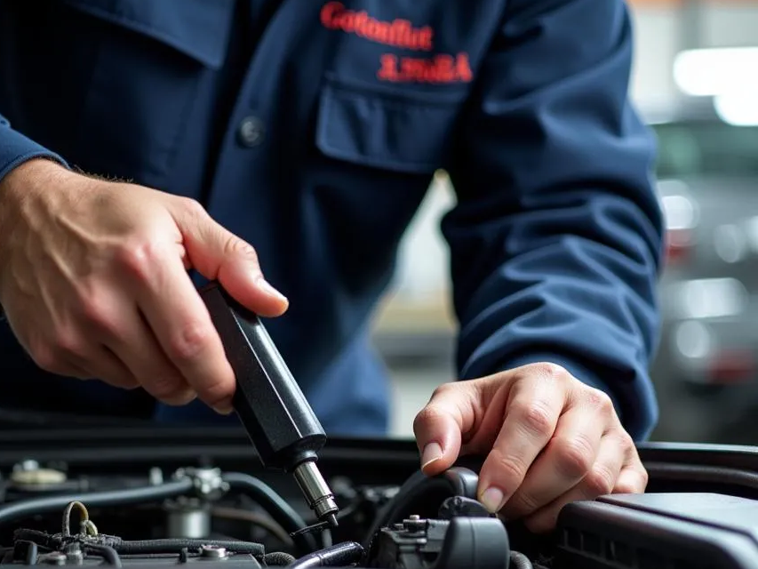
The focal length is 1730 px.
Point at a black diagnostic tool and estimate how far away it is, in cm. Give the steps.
Position in the image: (270, 400)
Endpoints: (214, 284), (331, 523)
Size in pixels = √((331 - 214)² + (523 - 284)²) = 266 px
Actual size ≈ 12.0 cm
Depth = focal length · actual size / size in pixels = 1730 · 12.0 / 266 = 78.0 cm
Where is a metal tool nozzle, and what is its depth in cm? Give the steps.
Position in the image: (316, 491)
Endpoints: (301, 462), (334, 524)
Size in pixels = √((334 - 301)² + (524 - 462)²) = 70 px
Actual size ≈ 3.2 cm
Depth = focal length · actual size / size in pixels = 1730 · 3.2 / 70 = 79.1 cm
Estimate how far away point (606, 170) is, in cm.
110.6
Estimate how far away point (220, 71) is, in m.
1.106
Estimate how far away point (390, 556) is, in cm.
70.5
